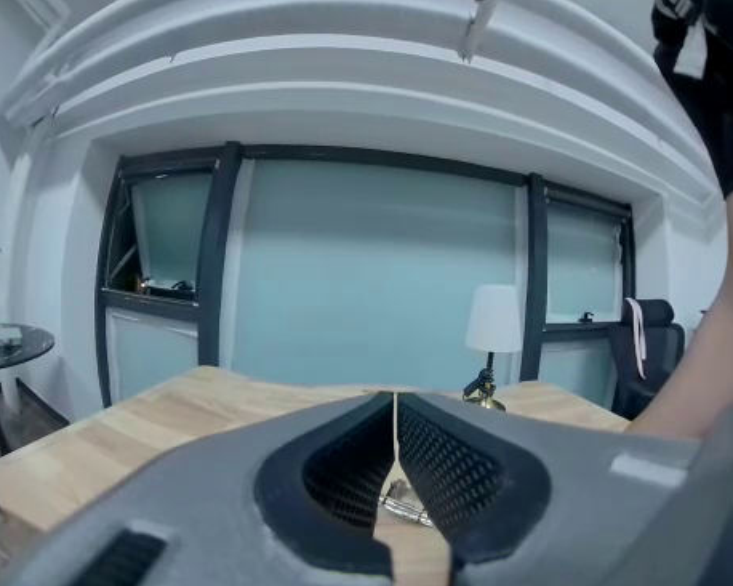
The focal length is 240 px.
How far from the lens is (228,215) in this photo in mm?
1160

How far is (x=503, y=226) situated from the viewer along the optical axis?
1.196 meters

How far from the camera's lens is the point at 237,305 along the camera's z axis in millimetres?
1215

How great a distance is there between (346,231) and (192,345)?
41.37 inches

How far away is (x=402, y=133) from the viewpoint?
0.957m

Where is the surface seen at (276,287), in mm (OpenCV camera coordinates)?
(-461, -26, 1211)

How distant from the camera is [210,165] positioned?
1122 mm

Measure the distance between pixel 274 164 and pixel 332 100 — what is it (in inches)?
20.18

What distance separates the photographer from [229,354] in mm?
1213

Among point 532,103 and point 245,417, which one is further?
point 532,103

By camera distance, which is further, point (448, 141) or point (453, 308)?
point (453, 308)

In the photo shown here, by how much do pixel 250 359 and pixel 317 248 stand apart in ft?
2.234

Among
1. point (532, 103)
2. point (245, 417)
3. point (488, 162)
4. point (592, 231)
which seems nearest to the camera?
point (245, 417)

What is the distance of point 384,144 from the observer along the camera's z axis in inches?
42.27

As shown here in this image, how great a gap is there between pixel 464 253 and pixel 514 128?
669 millimetres

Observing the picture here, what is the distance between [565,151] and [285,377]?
182.7 cm

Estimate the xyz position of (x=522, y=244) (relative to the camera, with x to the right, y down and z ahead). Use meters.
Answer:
(0.880, -0.271, 1.183)

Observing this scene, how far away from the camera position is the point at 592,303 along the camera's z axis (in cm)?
119.3

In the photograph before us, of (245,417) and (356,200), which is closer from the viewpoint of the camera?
(245,417)

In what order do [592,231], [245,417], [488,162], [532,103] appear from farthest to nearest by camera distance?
[592,231], [488,162], [532,103], [245,417]

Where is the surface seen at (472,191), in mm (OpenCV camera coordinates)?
(586, -566, 1193)

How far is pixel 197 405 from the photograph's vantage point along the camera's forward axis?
57.3cm

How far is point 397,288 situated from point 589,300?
1.283m
